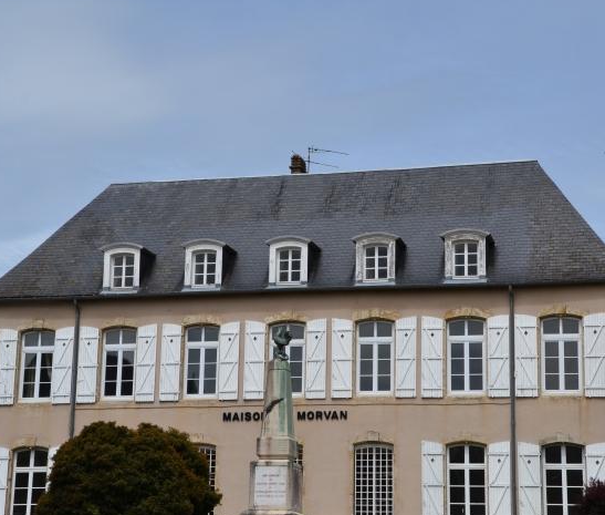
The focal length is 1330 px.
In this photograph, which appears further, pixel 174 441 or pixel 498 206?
pixel 498 206

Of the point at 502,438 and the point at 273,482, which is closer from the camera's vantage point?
the point at 273,482

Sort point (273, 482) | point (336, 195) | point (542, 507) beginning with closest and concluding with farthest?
point (273, 482) < point (542, 507) < point (336, 195)

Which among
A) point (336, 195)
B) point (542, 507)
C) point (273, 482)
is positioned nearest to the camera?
point (273, 482)

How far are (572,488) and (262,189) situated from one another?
1195 cm

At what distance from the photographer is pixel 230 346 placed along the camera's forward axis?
108ft

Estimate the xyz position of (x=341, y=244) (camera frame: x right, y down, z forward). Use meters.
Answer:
(0.99, -0.34, 33.82)

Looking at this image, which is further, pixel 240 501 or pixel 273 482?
pixel 240 501

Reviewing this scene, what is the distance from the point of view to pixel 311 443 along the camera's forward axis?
3184 cm

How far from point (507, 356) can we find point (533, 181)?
5.54m

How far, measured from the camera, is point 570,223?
32.8 metres

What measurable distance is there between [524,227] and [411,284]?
330 cm

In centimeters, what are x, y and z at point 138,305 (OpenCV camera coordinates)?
(-416, 121, 3368)

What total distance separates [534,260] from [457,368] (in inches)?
127

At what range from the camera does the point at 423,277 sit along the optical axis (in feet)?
106

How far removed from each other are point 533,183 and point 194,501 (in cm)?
1310

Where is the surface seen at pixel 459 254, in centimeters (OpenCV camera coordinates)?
(384, -8, 3243)

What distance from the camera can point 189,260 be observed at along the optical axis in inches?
1331

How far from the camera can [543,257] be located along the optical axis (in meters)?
32.0

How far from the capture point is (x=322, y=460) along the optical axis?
31.6 meters

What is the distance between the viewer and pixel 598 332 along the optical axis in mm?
30857

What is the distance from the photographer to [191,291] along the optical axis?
33.3 metres

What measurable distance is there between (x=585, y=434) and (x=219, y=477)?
28.8ft
